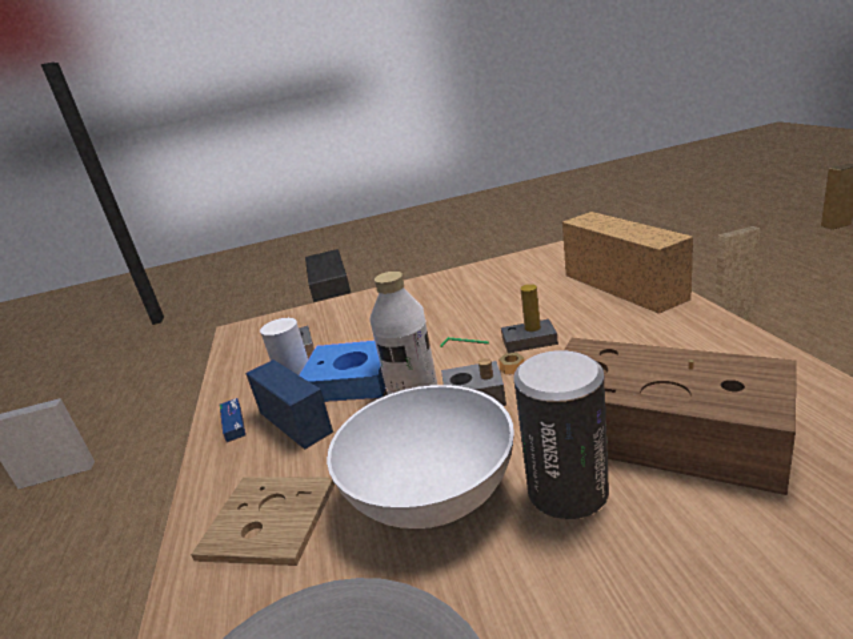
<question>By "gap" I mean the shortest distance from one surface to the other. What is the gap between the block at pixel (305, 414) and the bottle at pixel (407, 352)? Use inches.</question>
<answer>3.0</answer>
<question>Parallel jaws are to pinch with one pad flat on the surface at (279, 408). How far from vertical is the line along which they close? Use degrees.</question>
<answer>89</answer>
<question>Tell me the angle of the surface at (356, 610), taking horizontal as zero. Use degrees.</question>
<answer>22</answer>
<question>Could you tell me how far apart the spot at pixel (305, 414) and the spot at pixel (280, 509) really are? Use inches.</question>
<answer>4.1</answer>
